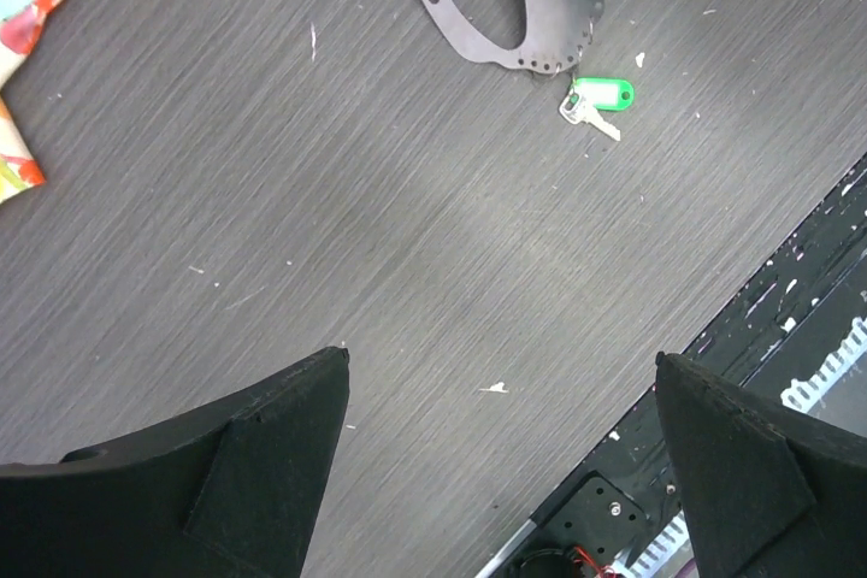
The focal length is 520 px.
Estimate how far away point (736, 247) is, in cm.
42.9
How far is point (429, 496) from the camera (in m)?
0.44
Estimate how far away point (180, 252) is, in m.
0.38
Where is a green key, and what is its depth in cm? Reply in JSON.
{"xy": [606, 90], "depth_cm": 39.4}
